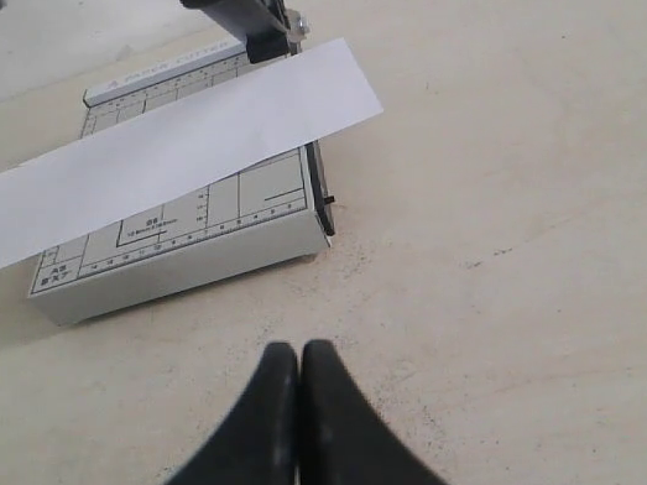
What's the distance from my viewpoint to pixel 580,256? Measure in inches. Tell me briefly.
=> It's about 12.0 in away.
In this image, is pixel 353,340 over 7 in away from the camera? Yes or no?
=> Yes
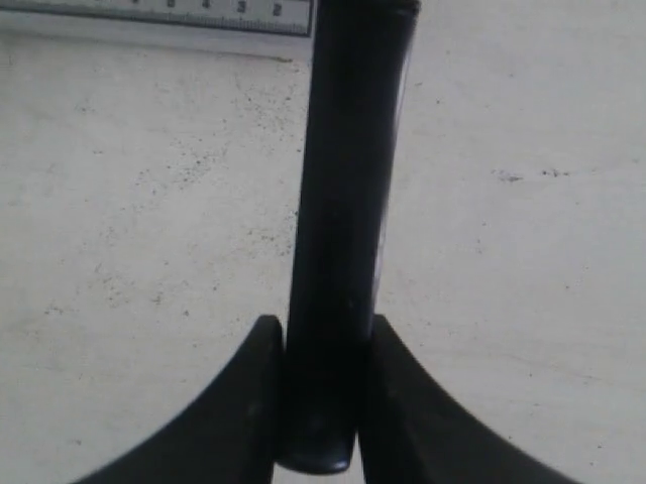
What's the distance from my viewpoint to pixel 605,347? Measure in inches. Tell me briefly.
=> It's about 7.6 in away.
In this image, is pixel 635,280 over 3.5 in away from the camera? Yes or no?
=> Yes
